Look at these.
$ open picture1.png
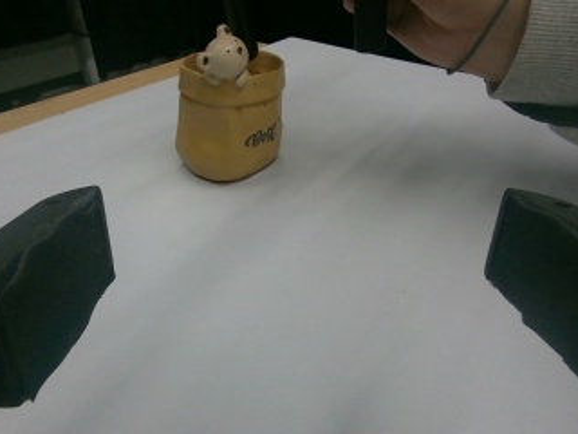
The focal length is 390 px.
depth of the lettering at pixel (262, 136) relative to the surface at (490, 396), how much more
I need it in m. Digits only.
0.112
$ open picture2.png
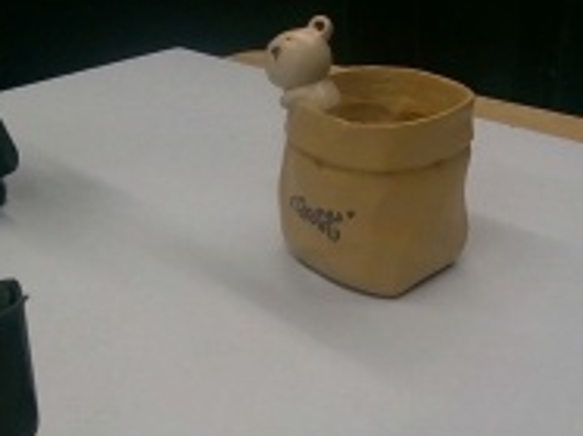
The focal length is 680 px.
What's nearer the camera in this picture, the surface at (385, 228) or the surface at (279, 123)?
surface at (385, 228)
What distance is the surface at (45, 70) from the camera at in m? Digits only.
0.857
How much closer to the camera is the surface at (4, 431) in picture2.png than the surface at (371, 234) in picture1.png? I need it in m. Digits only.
0.181
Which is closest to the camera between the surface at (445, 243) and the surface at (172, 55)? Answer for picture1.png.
surface at (445, 243)
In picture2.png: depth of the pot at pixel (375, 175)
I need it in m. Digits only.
0.259
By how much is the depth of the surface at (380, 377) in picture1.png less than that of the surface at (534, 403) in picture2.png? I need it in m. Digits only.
0.046
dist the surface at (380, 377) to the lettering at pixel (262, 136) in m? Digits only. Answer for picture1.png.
0.181
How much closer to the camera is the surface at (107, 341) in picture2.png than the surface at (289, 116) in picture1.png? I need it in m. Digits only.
0.135
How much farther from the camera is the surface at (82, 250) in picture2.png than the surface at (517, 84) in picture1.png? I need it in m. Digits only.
0.088
